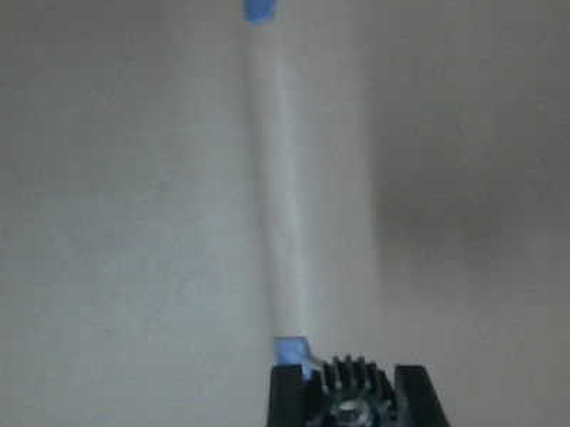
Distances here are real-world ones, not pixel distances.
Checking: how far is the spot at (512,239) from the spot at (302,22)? 92 mm
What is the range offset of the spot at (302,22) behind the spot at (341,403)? 47 mm
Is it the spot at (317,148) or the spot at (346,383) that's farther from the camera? The spot at (317,148)
